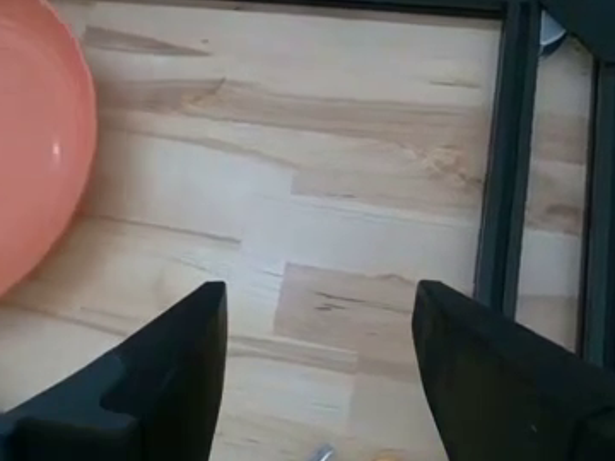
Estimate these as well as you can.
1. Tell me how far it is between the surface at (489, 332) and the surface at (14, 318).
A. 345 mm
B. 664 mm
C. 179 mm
A. 345 mm
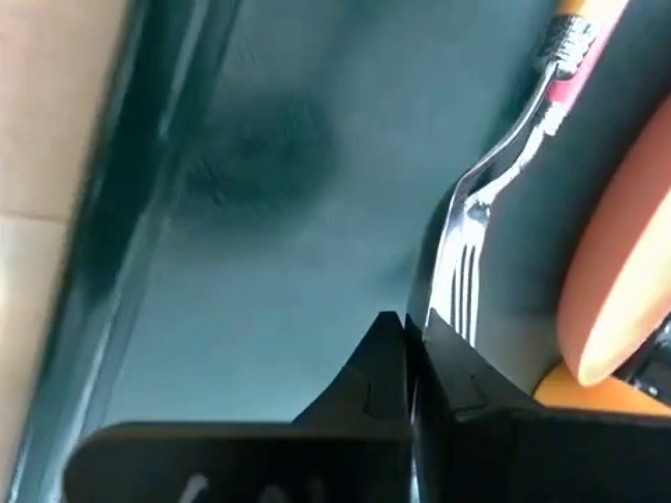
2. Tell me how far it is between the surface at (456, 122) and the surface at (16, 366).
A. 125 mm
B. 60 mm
A. 125 mm
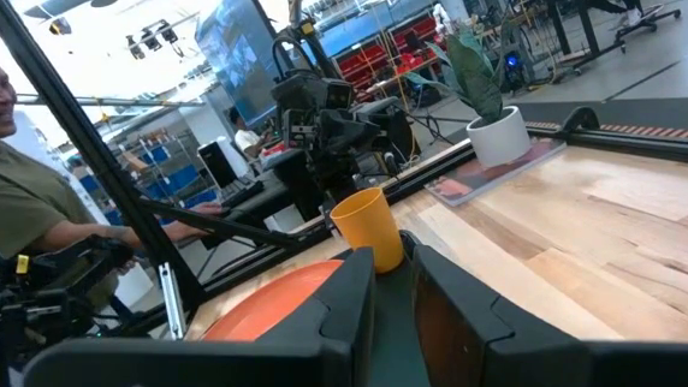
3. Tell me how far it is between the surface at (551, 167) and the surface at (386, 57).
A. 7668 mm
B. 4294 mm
B. 4294 mm
